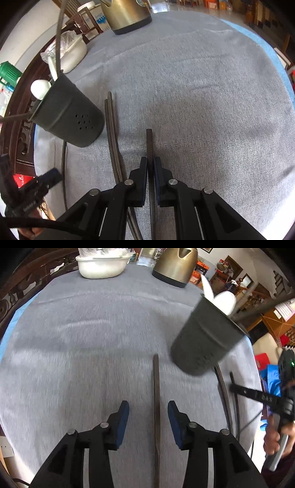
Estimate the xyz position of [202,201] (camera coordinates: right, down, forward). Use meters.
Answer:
(0.037, 0.049, 0.060)

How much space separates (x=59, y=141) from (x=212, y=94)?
0.309m

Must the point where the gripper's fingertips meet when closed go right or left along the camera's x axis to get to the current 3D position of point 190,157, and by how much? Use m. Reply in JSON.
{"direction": "right", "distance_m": 0.044}

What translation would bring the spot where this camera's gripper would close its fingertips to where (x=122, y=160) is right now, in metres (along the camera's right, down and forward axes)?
(-0.035, 0.003, 0.008)

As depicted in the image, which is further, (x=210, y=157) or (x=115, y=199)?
(x=210, y=157)

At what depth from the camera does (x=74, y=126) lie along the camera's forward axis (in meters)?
0.121

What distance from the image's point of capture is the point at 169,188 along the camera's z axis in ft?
0.244

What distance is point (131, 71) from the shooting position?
0.187 m

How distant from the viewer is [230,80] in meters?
0.123

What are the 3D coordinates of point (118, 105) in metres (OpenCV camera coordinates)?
(-0.049, -0.038, 0.169)

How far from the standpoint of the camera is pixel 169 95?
0.482 ft

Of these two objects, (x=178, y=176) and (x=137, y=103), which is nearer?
(x=178, y=176)

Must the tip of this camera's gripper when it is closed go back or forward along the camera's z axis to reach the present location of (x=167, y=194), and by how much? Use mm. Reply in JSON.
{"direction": "back", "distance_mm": 59}

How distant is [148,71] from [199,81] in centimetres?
8.5

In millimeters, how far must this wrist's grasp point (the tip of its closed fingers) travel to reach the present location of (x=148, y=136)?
29

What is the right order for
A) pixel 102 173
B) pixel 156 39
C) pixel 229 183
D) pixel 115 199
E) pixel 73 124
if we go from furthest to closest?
pixel 156 39, pixel 102 173, pixel 73 124, pixel 229 183, pixel 115 199

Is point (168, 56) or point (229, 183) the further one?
point (168, 56)

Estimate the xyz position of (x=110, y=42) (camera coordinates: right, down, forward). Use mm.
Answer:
(-128, -291, 280)

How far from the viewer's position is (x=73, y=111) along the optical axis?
0.112 metres

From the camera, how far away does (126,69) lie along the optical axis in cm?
19.4

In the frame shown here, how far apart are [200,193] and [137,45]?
0.297 metres

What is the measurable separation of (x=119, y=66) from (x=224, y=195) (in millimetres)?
275

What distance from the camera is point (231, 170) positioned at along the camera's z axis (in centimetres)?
9.6

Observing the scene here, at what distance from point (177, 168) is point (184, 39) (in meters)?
0.253

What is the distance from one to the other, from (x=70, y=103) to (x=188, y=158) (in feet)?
0.485

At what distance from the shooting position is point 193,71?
14.7cm

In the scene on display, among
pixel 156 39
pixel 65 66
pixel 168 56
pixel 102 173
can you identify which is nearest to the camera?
pixel 102 173
